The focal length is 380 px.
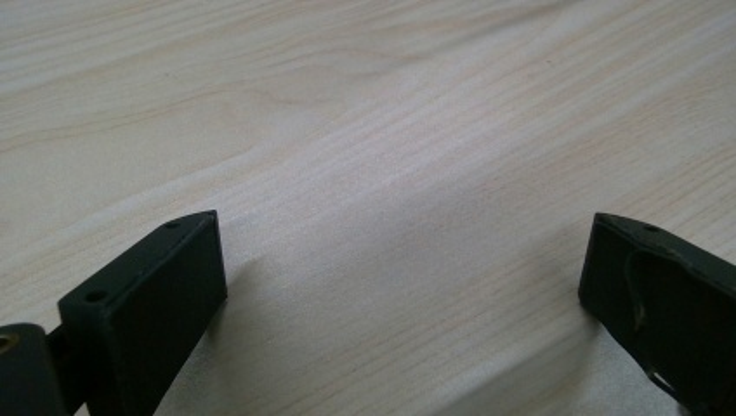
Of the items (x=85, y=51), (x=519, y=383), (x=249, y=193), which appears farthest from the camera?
(x=85, y=51)

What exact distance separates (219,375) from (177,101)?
0.299ft

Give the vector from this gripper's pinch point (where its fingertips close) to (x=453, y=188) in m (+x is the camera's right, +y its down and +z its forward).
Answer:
(0.016, -0.014, 0.001)

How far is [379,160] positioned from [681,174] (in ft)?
0.311

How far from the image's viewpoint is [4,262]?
105 millimetres

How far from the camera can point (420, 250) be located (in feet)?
0.349

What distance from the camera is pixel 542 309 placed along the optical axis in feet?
0.326

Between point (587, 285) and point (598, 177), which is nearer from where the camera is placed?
point (587, 285)

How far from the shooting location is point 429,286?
10.2 cm

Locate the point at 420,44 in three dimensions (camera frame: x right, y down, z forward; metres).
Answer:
(0.020, -0.062, 0.141)

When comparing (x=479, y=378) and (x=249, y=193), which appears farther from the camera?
(x=249, y=193)

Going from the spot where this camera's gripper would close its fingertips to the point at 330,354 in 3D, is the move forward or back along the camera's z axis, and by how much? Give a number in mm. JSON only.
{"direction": "back", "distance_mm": 19}

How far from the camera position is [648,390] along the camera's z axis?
9.1 cm

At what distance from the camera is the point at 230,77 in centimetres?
13.4

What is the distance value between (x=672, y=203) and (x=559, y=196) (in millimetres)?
34

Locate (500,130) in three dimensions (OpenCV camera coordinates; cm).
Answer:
(4.4, -2.6, 12.4)

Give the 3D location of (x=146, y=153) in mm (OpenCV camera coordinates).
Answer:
(-71, -18, 120)

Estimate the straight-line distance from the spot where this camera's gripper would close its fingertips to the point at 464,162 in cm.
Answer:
3.1

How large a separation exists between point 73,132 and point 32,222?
33 millimetres

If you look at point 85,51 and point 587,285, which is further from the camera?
point 85,51

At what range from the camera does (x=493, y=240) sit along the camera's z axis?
0.353ft

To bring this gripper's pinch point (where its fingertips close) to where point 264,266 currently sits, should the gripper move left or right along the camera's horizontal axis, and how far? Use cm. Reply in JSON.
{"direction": "left", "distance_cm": 3.8}

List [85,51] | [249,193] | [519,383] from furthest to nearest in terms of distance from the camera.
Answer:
1. [85,51]
2. [249,193]
3. [519,383]

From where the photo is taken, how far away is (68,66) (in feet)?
0.448

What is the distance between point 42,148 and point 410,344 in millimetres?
131

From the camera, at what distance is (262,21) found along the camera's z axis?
0.147m

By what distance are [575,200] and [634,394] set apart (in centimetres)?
5.3
